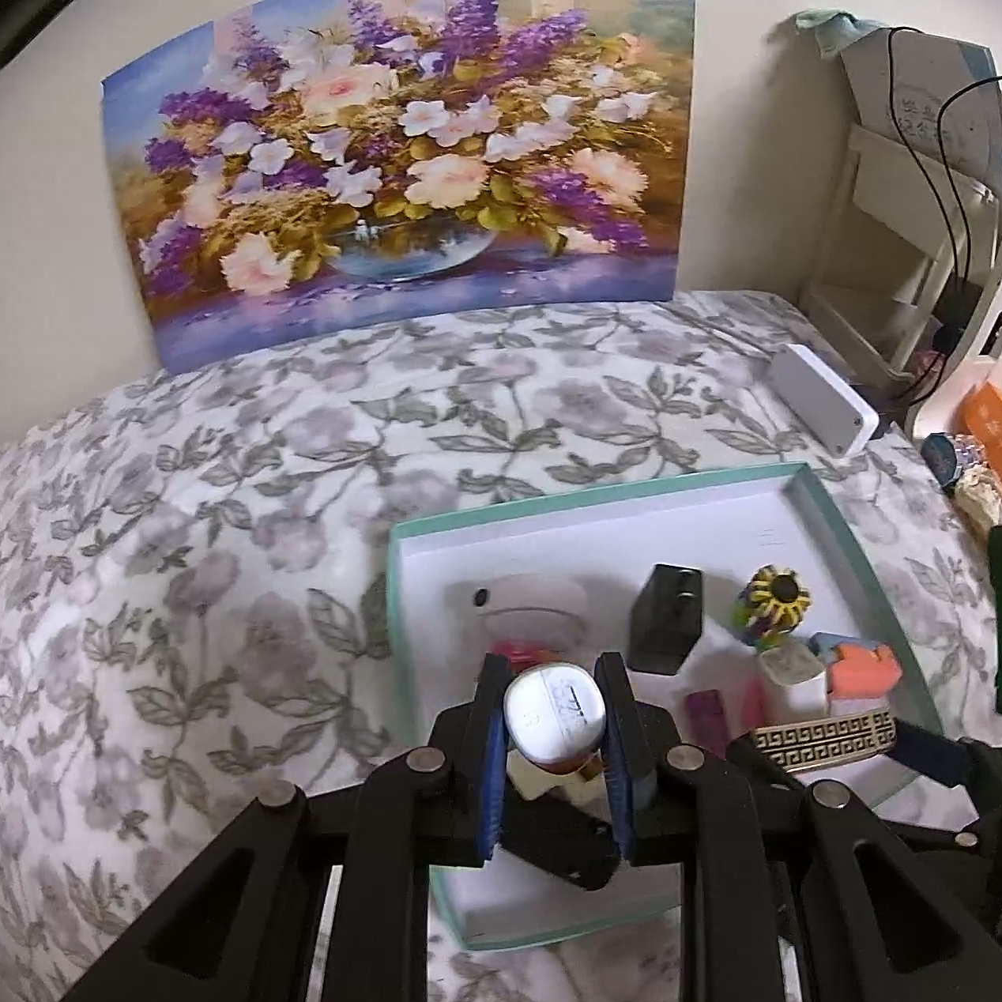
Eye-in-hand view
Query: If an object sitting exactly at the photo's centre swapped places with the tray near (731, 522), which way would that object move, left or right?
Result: Right.
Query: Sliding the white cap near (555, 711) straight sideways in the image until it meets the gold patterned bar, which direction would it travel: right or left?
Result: Right.
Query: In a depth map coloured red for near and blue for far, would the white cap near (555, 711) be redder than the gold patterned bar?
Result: Yes.
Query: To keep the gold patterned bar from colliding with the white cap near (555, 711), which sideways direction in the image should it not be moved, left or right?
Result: Left.
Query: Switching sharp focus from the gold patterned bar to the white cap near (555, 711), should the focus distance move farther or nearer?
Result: Nearer.
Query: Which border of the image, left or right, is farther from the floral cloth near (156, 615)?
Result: Right.
